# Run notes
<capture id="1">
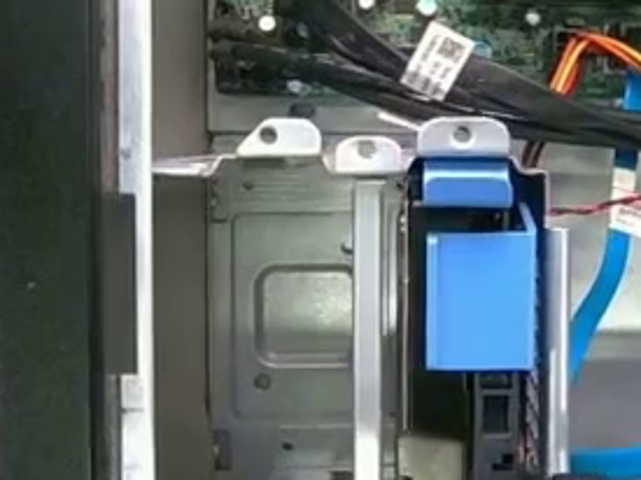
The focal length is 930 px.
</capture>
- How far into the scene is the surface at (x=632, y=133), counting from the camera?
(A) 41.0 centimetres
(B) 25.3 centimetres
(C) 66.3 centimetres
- B
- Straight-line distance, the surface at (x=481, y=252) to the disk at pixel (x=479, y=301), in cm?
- 0.9 centimetres
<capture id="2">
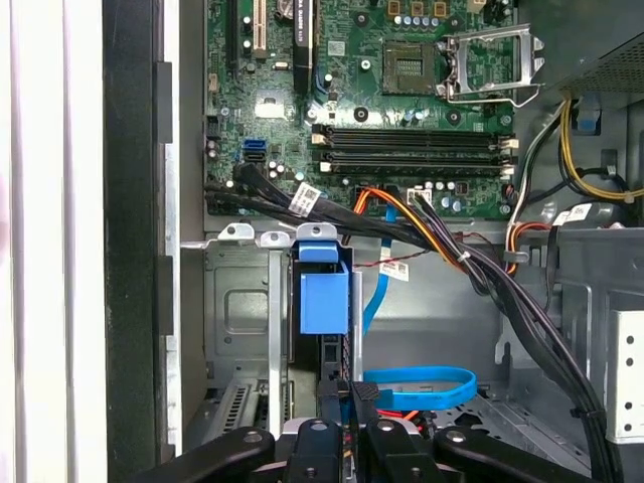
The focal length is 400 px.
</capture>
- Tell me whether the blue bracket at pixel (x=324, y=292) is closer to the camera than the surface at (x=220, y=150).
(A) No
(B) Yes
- B
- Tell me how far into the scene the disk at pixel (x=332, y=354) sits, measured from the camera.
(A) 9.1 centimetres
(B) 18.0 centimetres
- B
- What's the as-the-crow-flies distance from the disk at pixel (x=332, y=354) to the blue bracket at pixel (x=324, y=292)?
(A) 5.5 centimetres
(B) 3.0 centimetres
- B
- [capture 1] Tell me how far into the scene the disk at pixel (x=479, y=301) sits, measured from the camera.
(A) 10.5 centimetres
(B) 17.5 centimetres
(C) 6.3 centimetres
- B
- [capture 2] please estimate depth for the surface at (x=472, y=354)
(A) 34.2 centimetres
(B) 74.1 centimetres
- A
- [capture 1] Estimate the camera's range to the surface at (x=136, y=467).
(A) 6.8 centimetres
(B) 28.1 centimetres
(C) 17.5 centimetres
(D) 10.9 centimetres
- C
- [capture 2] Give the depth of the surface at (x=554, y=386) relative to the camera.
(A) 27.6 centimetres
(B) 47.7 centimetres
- A
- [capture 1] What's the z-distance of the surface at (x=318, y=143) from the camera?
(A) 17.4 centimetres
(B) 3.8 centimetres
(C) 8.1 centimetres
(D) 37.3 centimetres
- A
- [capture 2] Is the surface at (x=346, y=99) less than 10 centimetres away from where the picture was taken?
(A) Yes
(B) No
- B
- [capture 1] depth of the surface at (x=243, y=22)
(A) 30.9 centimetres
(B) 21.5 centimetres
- A
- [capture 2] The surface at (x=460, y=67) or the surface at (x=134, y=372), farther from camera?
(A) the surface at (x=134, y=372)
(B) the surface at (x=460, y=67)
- B
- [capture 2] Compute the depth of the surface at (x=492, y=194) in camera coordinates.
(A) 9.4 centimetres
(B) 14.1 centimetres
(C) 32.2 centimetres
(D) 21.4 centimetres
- C
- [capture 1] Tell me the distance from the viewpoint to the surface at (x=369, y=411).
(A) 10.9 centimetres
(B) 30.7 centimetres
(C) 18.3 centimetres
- C
